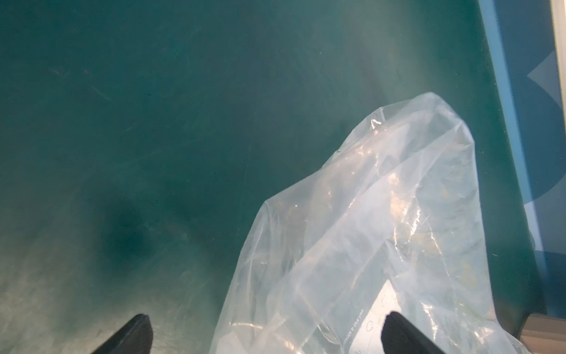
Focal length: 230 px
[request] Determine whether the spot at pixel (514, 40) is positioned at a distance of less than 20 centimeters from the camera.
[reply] no
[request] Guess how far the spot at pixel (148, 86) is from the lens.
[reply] 11.5 centimeters
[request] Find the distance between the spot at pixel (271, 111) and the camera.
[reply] 15.4 centimeters
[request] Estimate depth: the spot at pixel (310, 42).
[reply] 17.2 centimeters
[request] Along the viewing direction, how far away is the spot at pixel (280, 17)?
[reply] 15.8 centimeters
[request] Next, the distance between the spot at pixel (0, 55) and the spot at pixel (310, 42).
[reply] 16.3 centimeters
